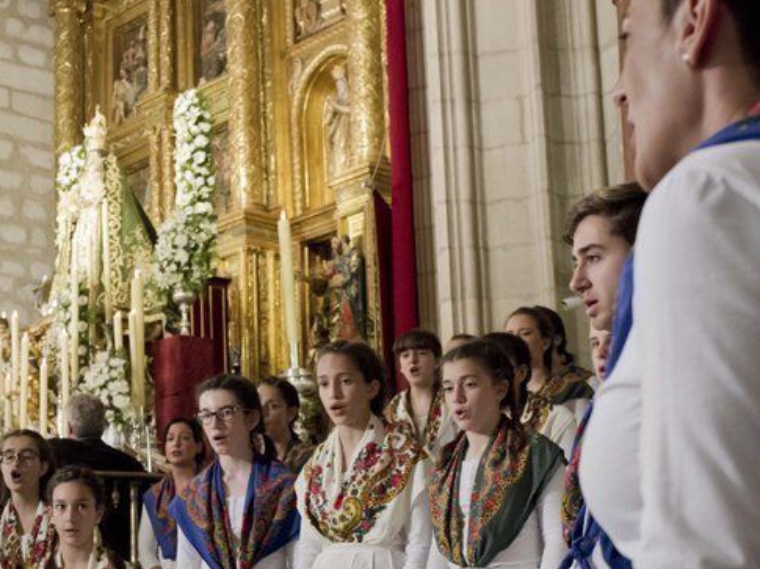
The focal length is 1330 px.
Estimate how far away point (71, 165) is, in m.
9.758
